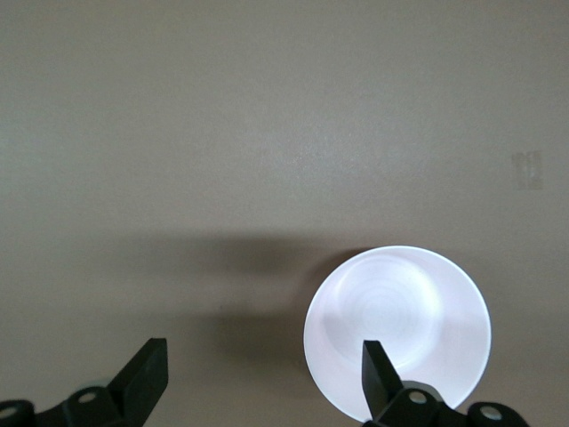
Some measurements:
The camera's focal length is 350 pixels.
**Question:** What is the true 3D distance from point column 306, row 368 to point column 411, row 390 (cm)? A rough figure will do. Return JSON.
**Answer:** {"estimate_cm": 17}

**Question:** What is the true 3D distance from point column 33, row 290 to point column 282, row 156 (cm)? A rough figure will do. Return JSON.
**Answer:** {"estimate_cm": 22}

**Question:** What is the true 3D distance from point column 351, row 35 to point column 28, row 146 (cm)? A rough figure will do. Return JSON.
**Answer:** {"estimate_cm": 26}

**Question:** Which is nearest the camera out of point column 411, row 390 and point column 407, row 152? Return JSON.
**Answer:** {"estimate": "point column 411, row 390"}

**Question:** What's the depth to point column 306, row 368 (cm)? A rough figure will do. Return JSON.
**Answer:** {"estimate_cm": 26}

